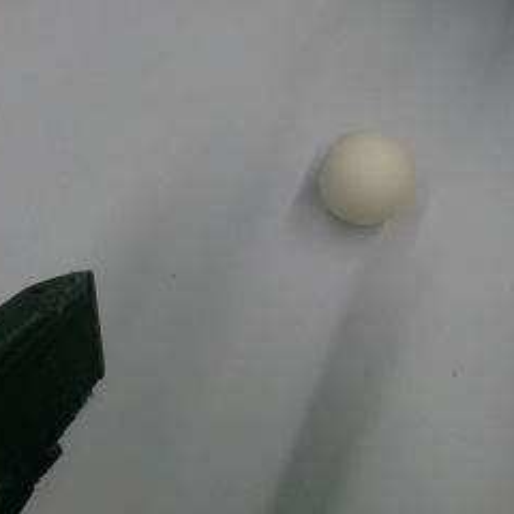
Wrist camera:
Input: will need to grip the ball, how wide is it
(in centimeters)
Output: Around 3.9cm
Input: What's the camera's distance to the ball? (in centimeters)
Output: Around 18.6cm
